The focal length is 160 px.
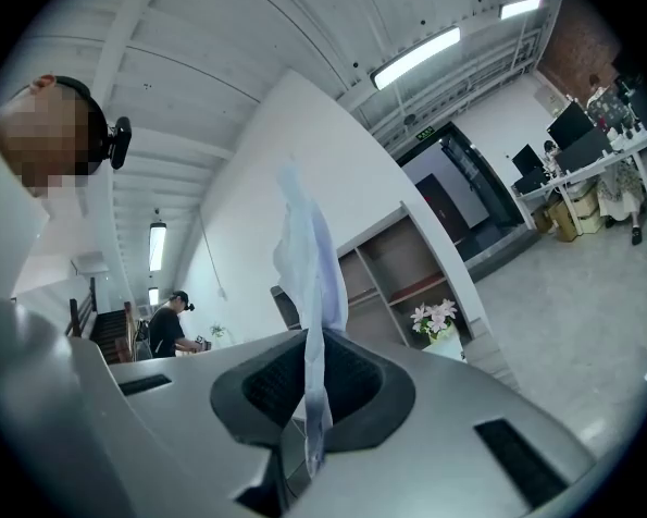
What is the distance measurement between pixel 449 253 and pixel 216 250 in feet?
6.64

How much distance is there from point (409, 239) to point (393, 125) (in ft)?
7.97

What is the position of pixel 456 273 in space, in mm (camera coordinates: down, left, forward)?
(68, -563, 591)

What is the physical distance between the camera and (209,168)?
4.854ft

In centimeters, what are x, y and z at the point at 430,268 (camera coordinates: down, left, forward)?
(4.5, -46.7, 65.2)

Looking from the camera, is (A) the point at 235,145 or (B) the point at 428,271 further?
(A) the point at 235,145

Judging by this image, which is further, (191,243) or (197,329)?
(197,329)

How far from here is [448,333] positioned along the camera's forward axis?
0.53 m

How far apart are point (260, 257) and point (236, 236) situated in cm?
39.9

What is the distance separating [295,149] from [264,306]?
1.20m

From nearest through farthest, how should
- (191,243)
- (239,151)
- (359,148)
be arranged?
1. (359,148)
2. (239,151)
3. (191,243)

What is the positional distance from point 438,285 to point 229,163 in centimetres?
196.1

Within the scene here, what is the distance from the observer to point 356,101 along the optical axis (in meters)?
1.33

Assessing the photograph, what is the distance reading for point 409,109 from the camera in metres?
1.66

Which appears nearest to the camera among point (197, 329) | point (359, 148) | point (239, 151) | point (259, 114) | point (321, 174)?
point (359, 148)

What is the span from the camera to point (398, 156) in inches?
104.54

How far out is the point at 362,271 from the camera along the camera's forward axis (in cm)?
82.5

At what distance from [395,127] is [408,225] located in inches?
98.26

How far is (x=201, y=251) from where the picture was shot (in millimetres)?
1917

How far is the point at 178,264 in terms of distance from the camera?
8.772 ft

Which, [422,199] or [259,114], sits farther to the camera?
[259,114]

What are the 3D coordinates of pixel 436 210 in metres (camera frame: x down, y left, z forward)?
(-1.033, -2.484, 3.107)

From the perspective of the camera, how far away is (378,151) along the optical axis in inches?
27.50
